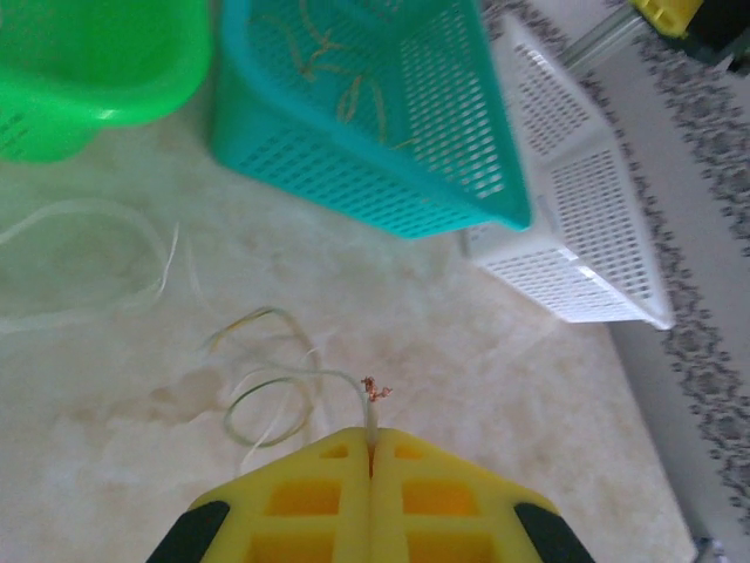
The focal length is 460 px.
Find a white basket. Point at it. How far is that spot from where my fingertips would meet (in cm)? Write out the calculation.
Where the fingertips would meet: at (371, 453), depth ≈ 9.4 cm
White basket: at (584, 263), depth ≈ 39.8 cm
Ahead = object depth − fingertip depth = 39.8 − 9.4 = 30.4 cm
Right of the fingertips ≈ 18.7 cm
Down from the fingertips ≈ -5.3 cm
Straight-line distance = √(ahead² + right² + down²) = √(30.4² + 18.7² + (-5.3)²) = 36.1 cm
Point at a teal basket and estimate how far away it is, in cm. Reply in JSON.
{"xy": [360, 106], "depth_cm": 45.1}
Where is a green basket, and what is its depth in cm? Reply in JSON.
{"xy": [87, 65], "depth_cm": 26.9}
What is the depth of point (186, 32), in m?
0.214
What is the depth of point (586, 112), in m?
0.645
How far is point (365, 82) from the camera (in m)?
0.473
